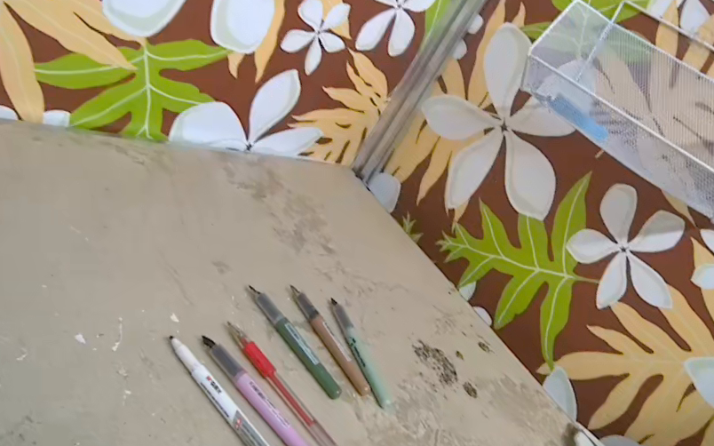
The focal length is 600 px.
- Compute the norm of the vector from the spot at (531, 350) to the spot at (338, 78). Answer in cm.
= 43.6
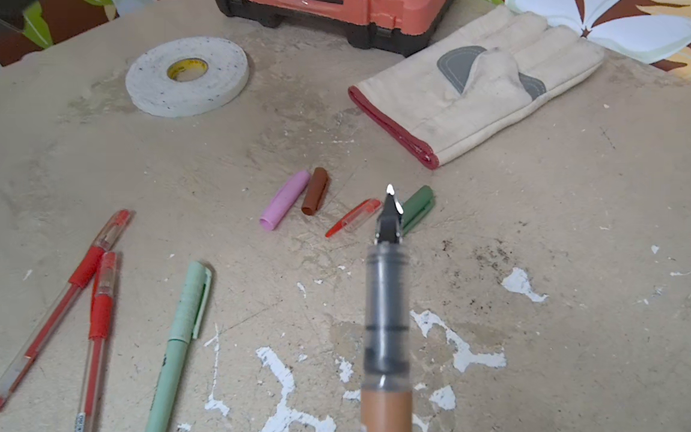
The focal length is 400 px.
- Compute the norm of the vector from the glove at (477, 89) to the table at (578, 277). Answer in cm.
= 19.4
